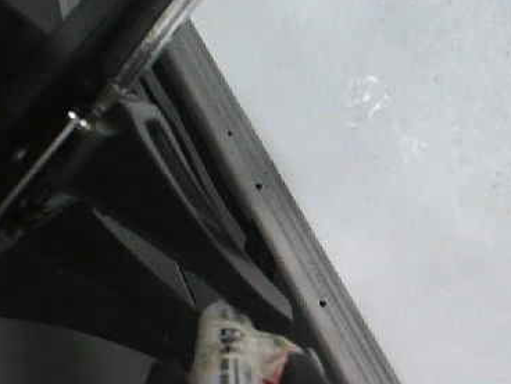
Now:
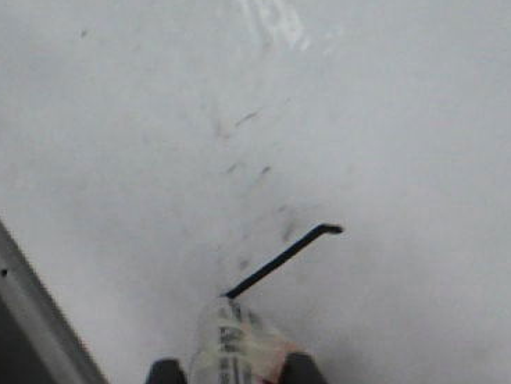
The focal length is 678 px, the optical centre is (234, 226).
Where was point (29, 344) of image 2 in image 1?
[275, 244]
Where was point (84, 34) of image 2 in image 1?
out of view
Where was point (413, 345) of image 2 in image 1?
out of view
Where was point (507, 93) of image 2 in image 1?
out of view
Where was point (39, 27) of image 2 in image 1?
out of view
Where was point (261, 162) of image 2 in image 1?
out of view
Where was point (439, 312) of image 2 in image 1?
out of view
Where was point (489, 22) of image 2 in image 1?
out of view
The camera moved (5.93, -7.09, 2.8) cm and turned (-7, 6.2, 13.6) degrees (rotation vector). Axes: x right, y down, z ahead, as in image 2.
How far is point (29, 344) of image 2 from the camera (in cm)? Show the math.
Same point in image 1: (275, 244)
Lens distortion: small
Corrected for the turn = (275, 244) rotated by (7, -6.2, -13.6) degrees = (195, 160)
Parallax in y = 160 - 344 = -184 px
Pixels from centre = 160 - 226 = -66 px
Depth = (focal length * move down - pixels from centre * move ahead) / parallax = (678 * (-7.09) - (-66) * 2.8) / (-184) = (-4807.02 - (-184.8)) / (-184) = -4622.22 / (-184) = 25.1 cm
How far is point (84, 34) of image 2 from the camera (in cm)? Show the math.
Same point in image 1: out of view, so can't triangulate
Depth: about 23.8 cm
